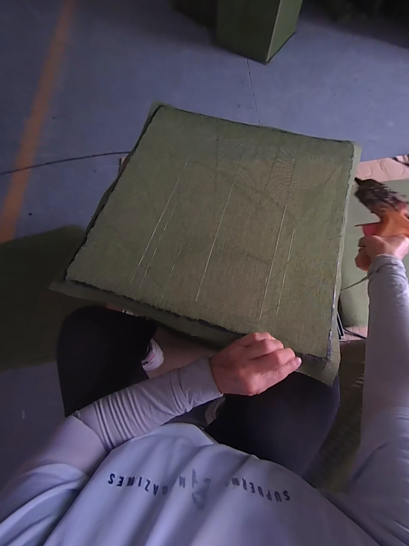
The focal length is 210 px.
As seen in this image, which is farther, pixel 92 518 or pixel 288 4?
pixel 288 4

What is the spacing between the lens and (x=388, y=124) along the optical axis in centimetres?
122.7

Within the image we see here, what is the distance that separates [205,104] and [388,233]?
4.077ft

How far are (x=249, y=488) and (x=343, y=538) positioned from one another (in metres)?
0.096

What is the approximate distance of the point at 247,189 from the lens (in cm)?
37.7

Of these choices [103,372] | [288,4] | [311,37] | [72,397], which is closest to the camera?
[72,397]

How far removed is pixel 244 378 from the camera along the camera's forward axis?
0.868 feet

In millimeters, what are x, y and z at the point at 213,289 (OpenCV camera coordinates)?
(14, 24, 320)

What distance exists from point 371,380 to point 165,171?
0.483 meters

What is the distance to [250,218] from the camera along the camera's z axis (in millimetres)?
358

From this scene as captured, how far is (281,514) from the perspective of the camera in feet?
0.750

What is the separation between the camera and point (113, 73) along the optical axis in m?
1.356

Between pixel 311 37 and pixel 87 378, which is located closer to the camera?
pixel 87 378

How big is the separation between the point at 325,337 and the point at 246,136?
0.391 m

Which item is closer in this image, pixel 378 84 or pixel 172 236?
pixel 172 236

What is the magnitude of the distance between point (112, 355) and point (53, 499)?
28.0 centimetres

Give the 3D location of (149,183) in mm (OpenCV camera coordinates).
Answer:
(-98, -160, 381)

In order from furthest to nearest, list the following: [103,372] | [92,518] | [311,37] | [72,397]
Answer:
[311,37]
[103,372]
[72,397]
[92,518]

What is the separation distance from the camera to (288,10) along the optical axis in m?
1.286

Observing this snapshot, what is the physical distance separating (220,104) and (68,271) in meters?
1.390

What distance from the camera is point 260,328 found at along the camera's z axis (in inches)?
11.94

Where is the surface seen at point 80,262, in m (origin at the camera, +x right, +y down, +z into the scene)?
(-0.190, -0.016, 0.327)

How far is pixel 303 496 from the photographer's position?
24.8cm
